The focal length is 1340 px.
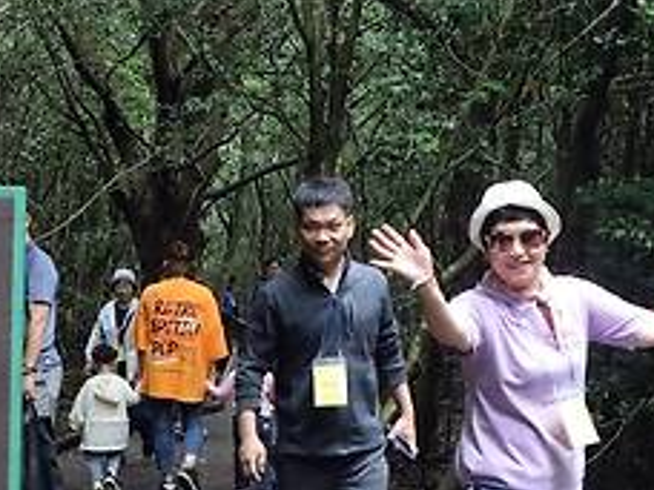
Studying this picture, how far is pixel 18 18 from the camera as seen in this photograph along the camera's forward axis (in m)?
17.4

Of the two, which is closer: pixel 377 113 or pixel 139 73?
pixel 377 113

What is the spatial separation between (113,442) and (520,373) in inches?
229

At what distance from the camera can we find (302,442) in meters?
5.10

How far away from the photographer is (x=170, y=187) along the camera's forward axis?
1713cm

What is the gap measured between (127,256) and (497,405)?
78.0ft

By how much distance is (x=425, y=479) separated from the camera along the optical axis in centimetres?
1626

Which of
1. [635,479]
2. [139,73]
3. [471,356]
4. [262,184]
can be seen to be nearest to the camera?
[471,356]

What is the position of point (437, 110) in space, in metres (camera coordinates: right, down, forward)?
(1.01, -1.24, 12.49)

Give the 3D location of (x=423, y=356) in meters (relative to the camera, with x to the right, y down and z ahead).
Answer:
(0.81, 0.96, 11.58)

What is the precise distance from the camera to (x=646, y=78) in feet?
39.5

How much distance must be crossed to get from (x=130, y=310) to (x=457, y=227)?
255 inches

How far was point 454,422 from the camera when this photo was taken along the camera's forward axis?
18091 mm

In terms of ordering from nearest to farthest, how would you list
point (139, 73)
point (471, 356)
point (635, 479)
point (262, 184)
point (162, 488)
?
point (471, 356) → point (162, 488) → point (635, 479) → point (139, 73) → point (262, 184)

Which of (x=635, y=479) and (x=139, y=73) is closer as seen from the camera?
(x=635, y=479)

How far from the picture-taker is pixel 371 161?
15.1 m

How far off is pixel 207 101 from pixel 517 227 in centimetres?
1141

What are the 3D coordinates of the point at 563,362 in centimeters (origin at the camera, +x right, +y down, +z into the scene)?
(76, 38, 442)

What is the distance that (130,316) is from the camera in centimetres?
1057

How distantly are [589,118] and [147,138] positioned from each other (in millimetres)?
7823

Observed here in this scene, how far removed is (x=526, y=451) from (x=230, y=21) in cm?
1133

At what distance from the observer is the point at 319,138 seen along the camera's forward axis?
11534 millimetres

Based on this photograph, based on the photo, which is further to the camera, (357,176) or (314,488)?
(357,176)
